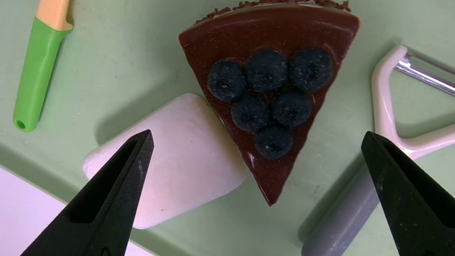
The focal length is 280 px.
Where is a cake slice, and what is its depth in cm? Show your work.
Pixel: (265, 48)
Opposite edges: (220, 120), (351, 43)
Apparent size = √((351 − 220)² + (120 − 43)²) = 152 px
Actual size ≈ 5.8 cm
Depth = focal length × actual size / apparent size = 280 × 5.8 / 152 = 10.7 cm
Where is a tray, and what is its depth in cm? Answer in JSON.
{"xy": [231, 242], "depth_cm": 20.6}
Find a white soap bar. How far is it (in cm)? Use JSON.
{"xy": [197, 167], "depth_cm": 14.9}
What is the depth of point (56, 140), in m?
0.19
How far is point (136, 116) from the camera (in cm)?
17.1
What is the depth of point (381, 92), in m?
0.14
